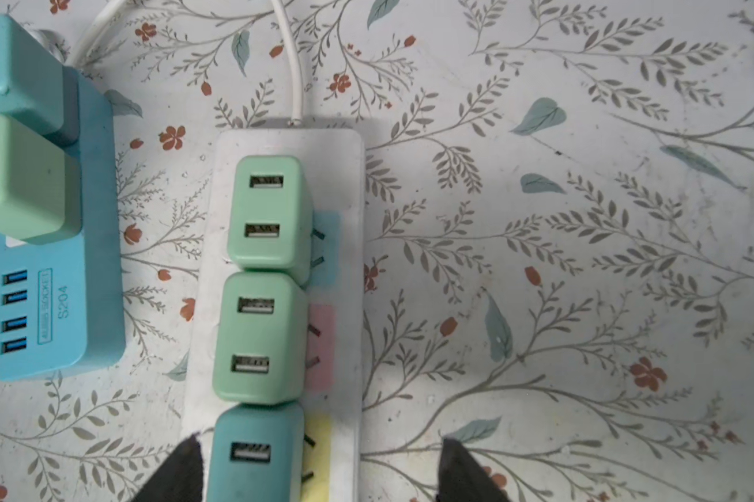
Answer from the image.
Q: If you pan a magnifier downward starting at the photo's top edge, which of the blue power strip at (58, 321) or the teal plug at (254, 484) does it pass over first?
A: The blue power strip
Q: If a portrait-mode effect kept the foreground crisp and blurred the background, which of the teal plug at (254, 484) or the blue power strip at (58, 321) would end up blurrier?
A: The blue power strip
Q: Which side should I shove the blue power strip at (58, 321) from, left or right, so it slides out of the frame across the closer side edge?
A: Right
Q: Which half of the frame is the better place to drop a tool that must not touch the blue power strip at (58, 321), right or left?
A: Right
